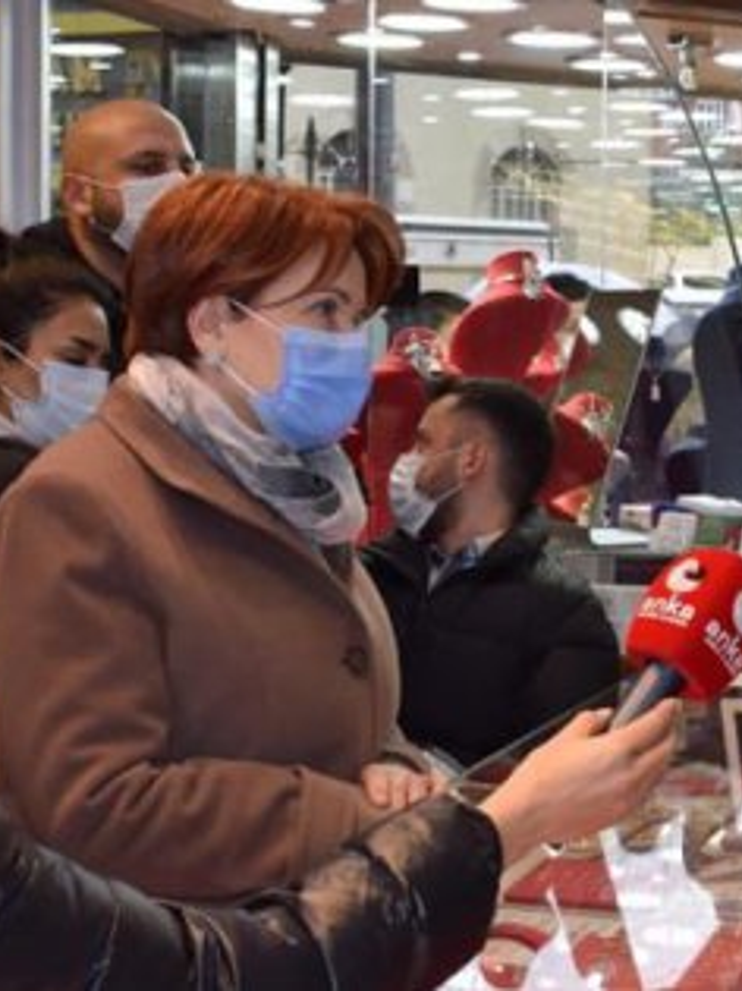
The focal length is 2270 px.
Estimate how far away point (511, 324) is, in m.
4.641
